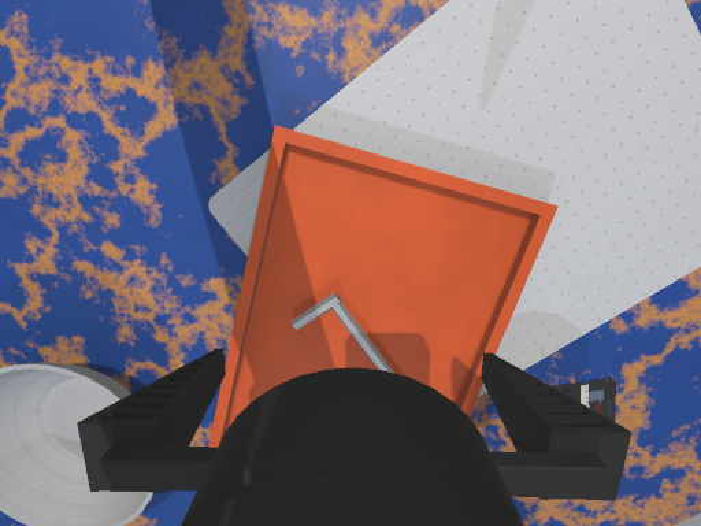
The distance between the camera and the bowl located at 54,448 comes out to 26.7 cm.
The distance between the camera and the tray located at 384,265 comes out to 22.6 cm.
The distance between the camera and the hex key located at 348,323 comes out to 22.9 cm.
